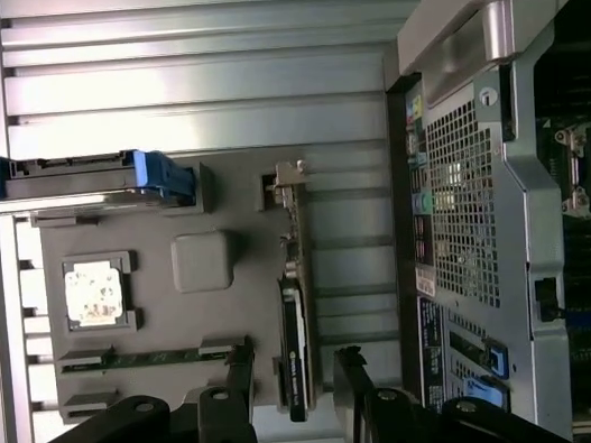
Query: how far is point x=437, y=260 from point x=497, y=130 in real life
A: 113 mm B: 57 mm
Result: A
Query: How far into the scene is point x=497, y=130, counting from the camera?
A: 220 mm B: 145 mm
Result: A
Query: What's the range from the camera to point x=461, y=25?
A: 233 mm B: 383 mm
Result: A
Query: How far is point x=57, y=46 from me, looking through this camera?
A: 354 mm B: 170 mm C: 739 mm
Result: A
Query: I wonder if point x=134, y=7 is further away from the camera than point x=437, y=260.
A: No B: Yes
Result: B
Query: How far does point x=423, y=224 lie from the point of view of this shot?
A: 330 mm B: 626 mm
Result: A
